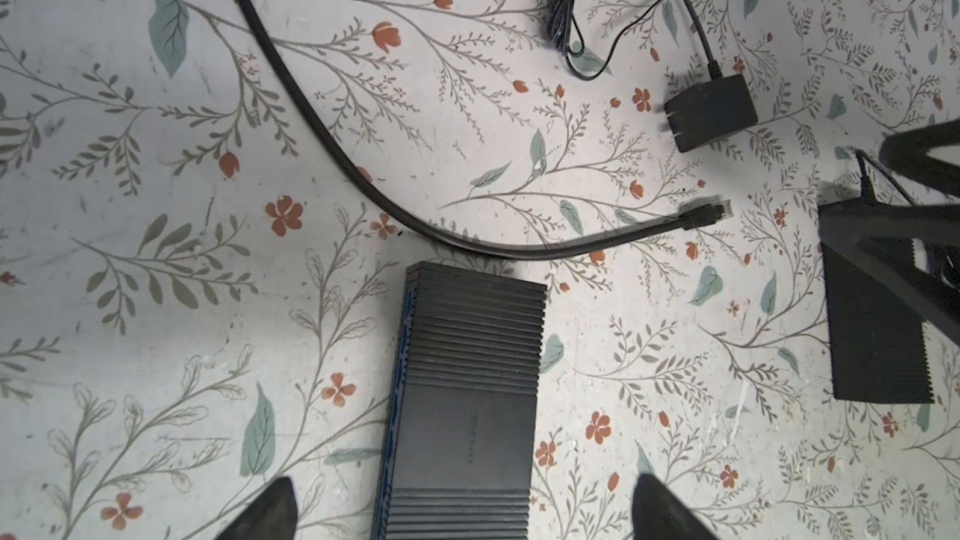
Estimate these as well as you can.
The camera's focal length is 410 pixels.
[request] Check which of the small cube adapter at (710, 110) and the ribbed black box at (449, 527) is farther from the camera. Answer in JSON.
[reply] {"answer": "small cube adapter"}
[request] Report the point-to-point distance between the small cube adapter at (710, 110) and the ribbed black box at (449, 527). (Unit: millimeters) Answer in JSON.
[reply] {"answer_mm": 272}
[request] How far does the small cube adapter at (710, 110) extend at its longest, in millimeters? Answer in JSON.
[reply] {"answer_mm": 55}
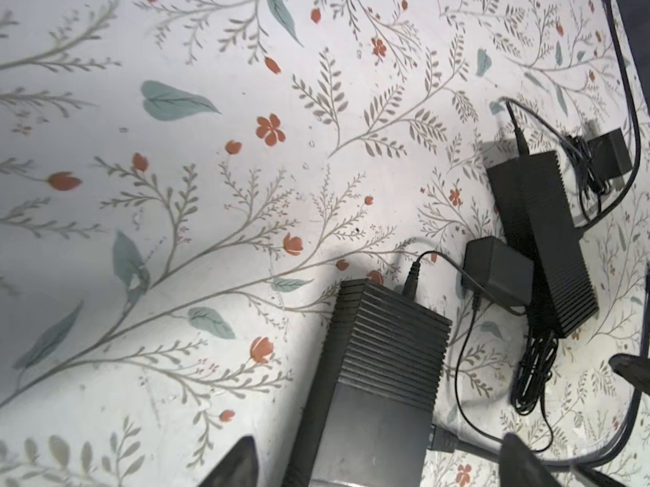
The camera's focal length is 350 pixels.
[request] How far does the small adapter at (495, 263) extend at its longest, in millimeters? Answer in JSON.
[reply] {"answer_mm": 57}
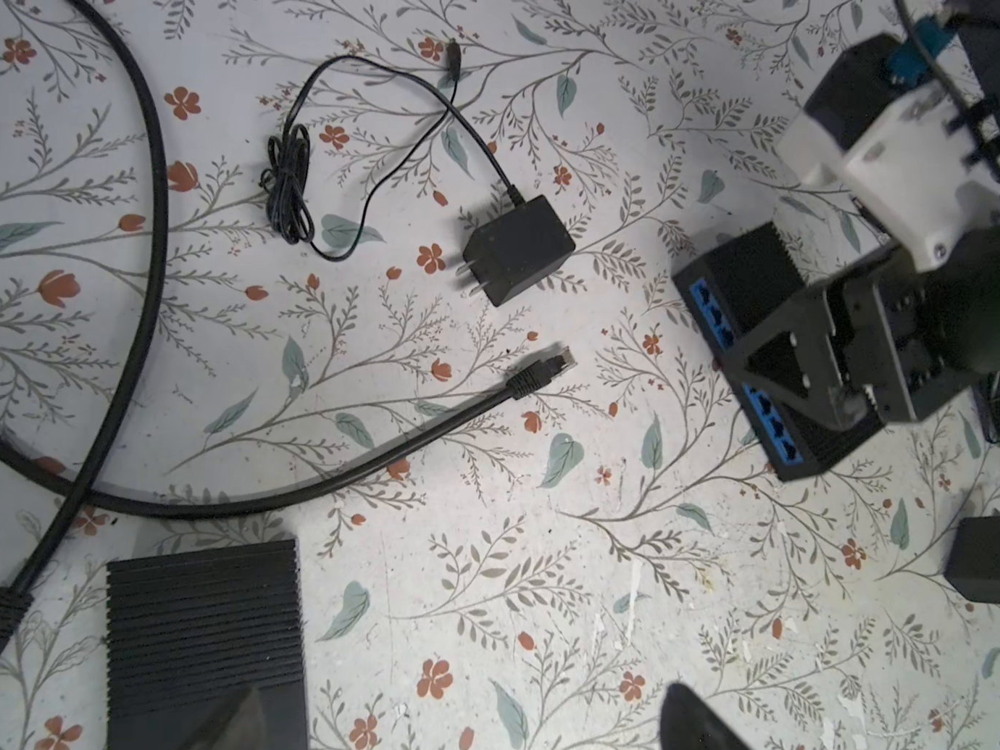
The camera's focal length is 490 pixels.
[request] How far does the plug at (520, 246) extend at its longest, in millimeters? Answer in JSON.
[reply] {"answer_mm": 55}
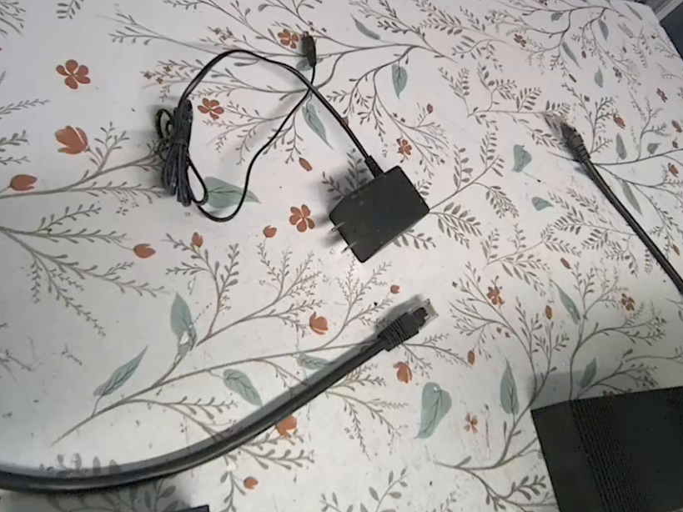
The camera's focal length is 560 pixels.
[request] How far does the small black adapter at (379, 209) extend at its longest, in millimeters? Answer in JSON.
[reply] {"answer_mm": 53}
